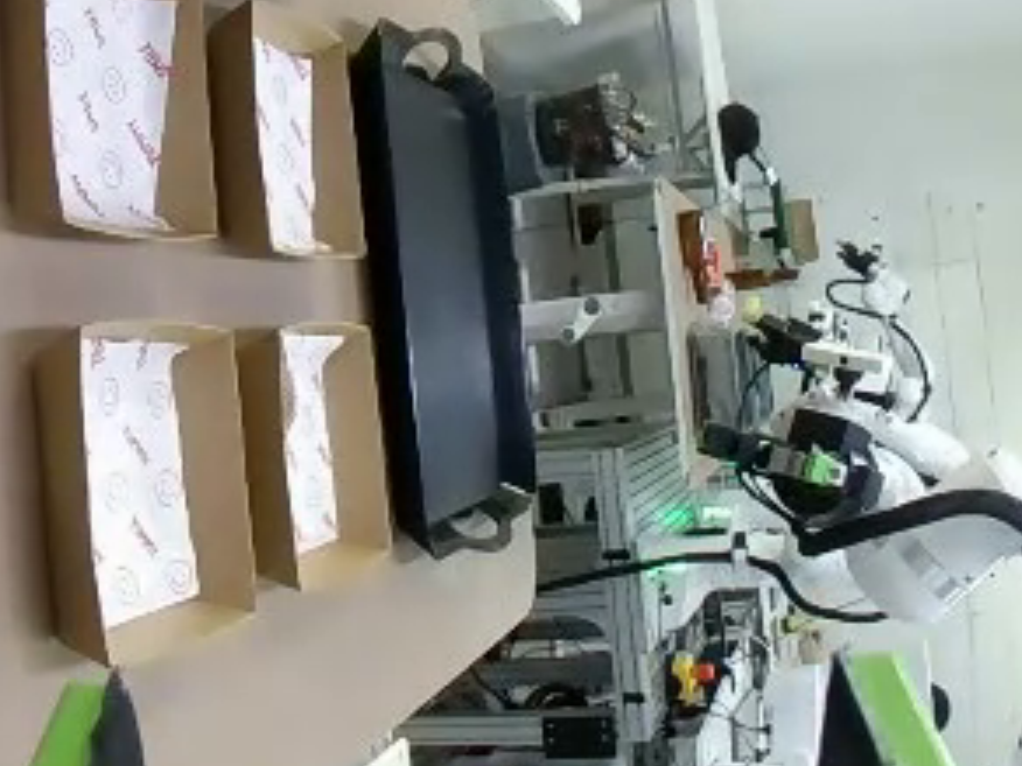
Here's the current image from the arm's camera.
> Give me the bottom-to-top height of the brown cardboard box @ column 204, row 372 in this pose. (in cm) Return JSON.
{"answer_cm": 2}
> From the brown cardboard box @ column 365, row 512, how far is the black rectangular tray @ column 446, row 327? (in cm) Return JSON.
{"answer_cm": 22}
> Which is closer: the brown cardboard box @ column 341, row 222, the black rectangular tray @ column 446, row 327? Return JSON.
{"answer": "brown cardboard box"}
